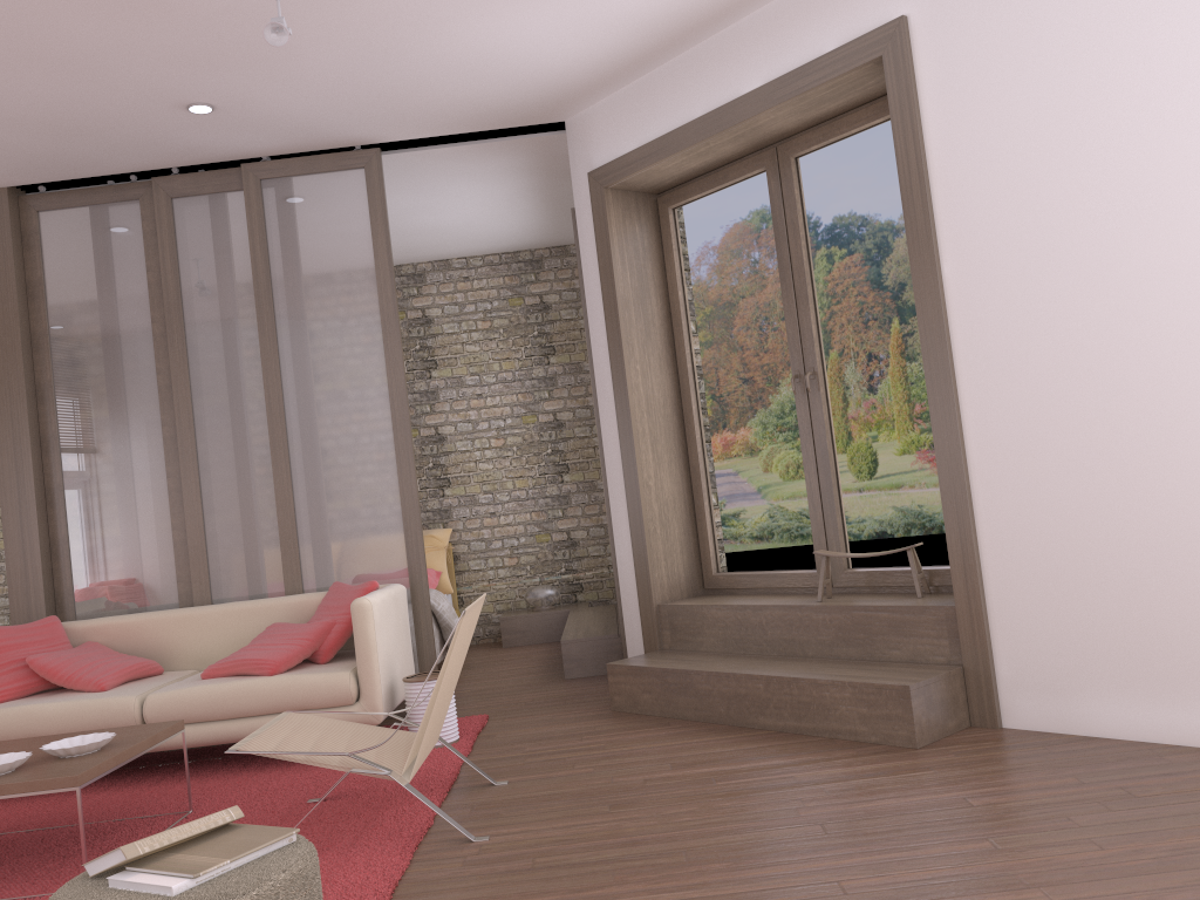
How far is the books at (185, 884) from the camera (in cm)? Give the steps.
Edge pixels: (107, 881), (297, 839)
Real span ≈ 45.9 cm
Apparent span = √((297 − 107)² + (881 − 839)²) = 195 px
Focal length ≈ 1040 px
Depth = focal length × real span / apparent span = 1040 × 45.9 / 195 = 244.8 cm
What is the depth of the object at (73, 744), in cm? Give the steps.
Edge pixels: (41, 749), (115, 734)
Real span ≈ 27.3 cm
Apparent span = √((115 − 41)² + (749 − 734)²) = 76 px
Depth = focal length × real span / apparent span = 1040 × 27.3 / 76 = 373.6 cm
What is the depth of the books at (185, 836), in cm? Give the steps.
Edge pixels: (84, 867), (293, 831)
Real span ≈ 50.9 cm
Apparent span = √((293 − 84)² + (867 − 831)²) = 212 px
Depth = focal length × real span / apparent span = 1040 × 50.9 / 212 = 249.7 cm
